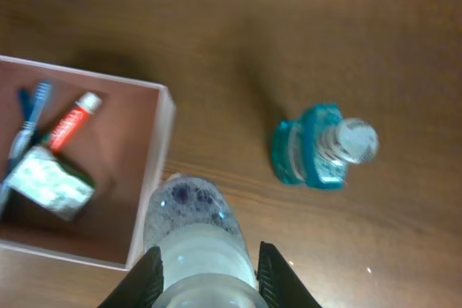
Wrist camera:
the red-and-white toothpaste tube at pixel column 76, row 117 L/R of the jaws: left
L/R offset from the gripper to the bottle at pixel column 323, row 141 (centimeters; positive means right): +9
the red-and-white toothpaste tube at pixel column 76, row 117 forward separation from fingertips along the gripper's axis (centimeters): 28
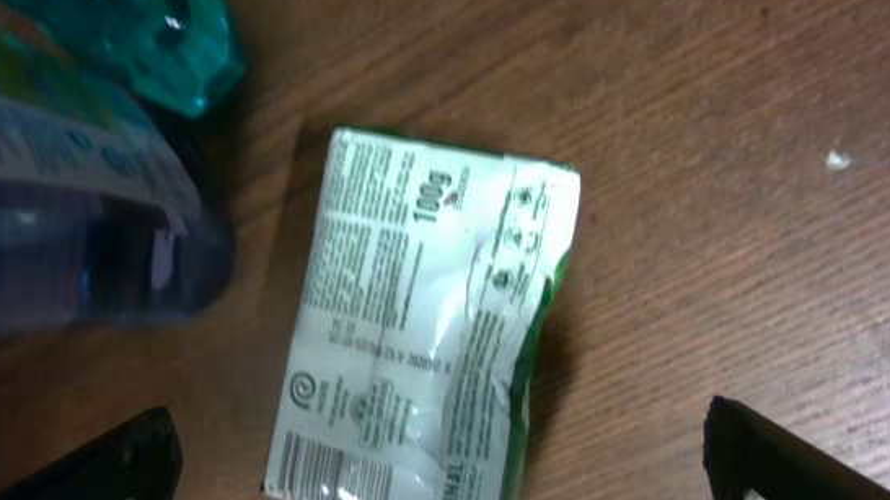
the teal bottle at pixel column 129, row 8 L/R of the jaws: left
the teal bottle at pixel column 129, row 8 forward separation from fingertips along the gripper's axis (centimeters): 5
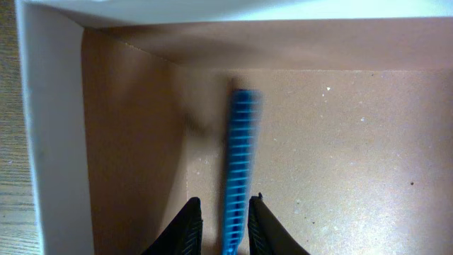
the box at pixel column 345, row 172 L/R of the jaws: right
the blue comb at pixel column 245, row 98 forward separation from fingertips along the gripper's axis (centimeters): 5
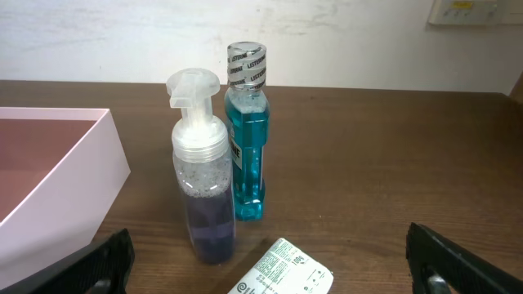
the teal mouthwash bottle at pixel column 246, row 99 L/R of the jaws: left
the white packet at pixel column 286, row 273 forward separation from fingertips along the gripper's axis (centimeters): 8
